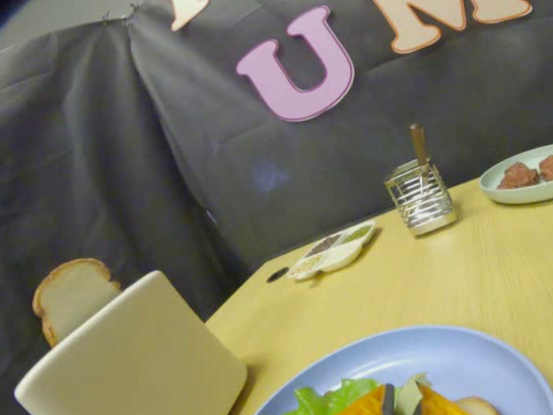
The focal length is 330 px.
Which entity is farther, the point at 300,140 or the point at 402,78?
the point at 300,140

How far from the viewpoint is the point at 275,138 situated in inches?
35.13

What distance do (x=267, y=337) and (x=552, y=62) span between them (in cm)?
83.1

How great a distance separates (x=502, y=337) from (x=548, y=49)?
0.739 m

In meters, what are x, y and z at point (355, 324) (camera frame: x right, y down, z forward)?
(0.076, 0.137, 0.314)

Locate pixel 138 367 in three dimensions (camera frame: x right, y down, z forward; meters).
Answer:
(-0.135, 0.141, 0.241)

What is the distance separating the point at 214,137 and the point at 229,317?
23.76 inches

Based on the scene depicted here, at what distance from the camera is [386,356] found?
8.09 inches

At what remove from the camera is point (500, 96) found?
0.578 metres

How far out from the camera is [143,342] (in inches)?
10.26

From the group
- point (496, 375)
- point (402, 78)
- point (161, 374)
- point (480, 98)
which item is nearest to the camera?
point (496, 375)

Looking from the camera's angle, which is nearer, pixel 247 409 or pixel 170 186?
pixel 247 409

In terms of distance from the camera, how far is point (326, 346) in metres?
0.305

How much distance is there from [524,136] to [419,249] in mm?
459

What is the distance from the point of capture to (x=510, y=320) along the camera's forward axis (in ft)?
0.582

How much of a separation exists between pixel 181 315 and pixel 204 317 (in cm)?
65.2

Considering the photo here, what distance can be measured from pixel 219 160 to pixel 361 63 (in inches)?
19.71

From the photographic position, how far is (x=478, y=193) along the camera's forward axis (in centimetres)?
49.7

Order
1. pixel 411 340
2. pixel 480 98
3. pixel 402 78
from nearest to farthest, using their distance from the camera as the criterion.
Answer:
1. pixel 411 340
2. pixel 480 98
3. pixel 402 78

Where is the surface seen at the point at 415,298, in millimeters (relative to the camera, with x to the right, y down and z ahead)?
(132, 102, 290)

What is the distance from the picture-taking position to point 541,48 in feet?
1.600

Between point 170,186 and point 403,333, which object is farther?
point 170,186

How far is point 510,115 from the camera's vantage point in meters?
0.577
